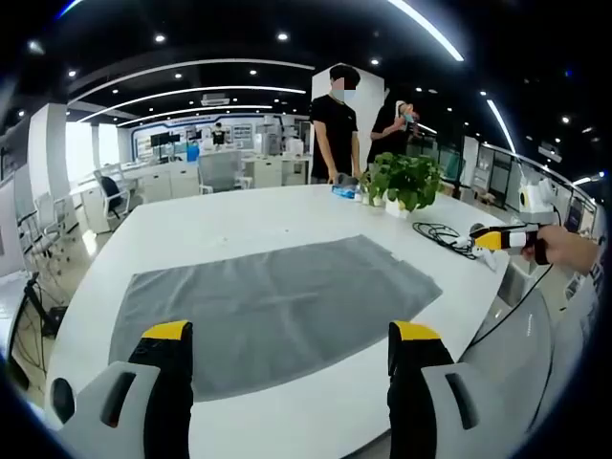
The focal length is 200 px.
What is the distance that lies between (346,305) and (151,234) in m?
0.67

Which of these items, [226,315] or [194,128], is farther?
[194,128]

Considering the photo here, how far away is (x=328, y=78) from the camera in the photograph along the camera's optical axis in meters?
2.87

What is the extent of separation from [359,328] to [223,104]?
6.86 m

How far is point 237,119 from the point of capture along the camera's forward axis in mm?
5379

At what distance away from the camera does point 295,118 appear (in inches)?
217.26

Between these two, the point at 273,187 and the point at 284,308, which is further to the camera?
the point at 273,187

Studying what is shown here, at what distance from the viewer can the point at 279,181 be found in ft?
9.46

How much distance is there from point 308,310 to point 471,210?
1597mm

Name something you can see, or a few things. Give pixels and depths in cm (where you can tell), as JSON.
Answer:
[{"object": "grey towel", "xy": [273, 304], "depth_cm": 36.6}, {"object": "potted plant", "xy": [403, 182], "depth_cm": 73.4}, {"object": "coiled black cable", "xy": [442, 236]}, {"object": "white table", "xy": [249, 222], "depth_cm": 71.4}]

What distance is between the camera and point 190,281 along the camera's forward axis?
1.313 ft

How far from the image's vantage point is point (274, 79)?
393.8 cm

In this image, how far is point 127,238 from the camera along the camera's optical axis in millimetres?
543

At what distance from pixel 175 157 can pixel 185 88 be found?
1937 mm

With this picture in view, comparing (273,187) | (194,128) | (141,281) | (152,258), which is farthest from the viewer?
(194,128)

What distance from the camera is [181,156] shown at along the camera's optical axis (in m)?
4.57

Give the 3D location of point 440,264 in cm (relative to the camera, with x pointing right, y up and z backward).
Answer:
(43.3, -9.5, -50.8)

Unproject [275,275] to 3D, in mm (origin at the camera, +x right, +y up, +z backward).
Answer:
(-53, -95, -448)
